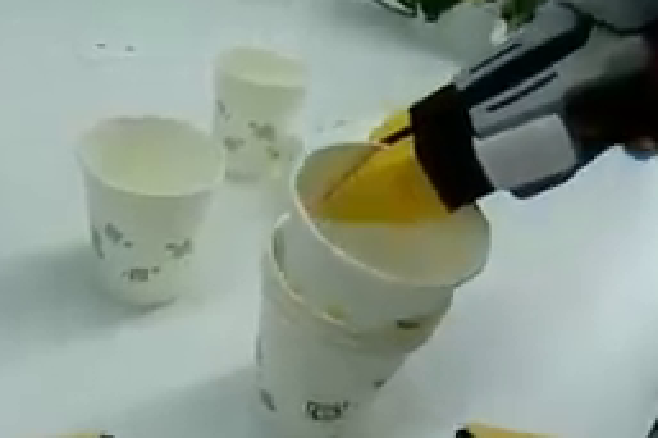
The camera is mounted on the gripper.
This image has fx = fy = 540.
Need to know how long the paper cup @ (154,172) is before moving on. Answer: ~0.099 meters
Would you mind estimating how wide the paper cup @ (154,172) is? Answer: ~0.058 meters
